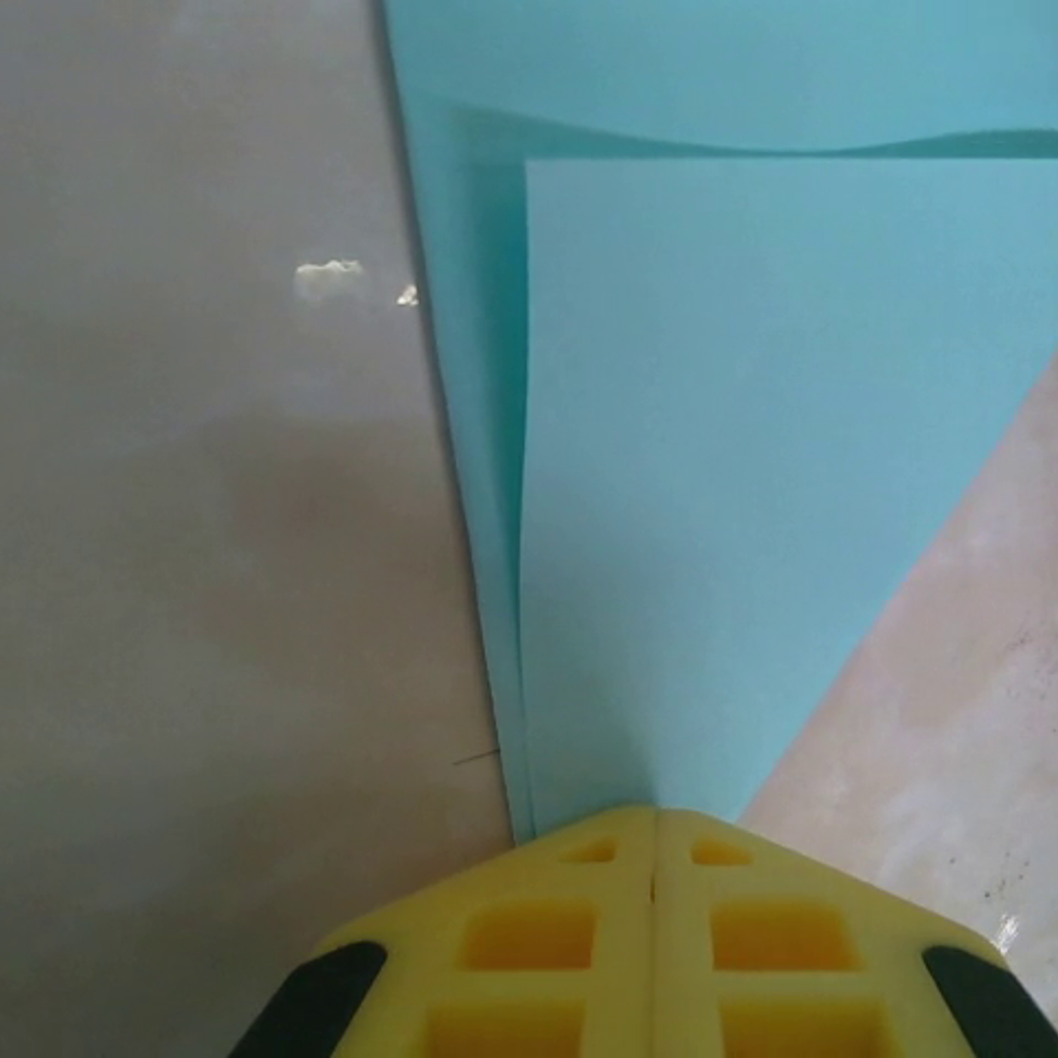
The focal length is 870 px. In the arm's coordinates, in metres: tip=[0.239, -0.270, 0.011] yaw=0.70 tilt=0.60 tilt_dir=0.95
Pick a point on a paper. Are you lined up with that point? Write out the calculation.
Paper: at (508, 82)
Where the gripper would land if lowered vertically: (646, 845)
Gap right in the image: about -0.013 m
Gap up in the image: about 0.073 m
Image right, in the arm's axes = (cos(yaw), sin(yaw)) = (cos(0.70), sin(0.70)) = (0.765, 0.644)
Image up, in the arm's axes = (-sin(yaw), cos(yaw)) = (-0.644, 0.765)
Move = gap right * image right + gap up * image up = -0.013 * (0.765, 0.644) + 0.073 * (-0.644, 0.765) = (-0.057, 0.047) m
Goal = tip + move = (0.239, -0.270) + (-0.057, 0.047) = (0.182, -0.223) m
Distance to move = sqrt((-0.057)^2 + 0.047^2) = 0.074 m
Lined up (within 0.02 m)? 0.074 >= 0.02, so no
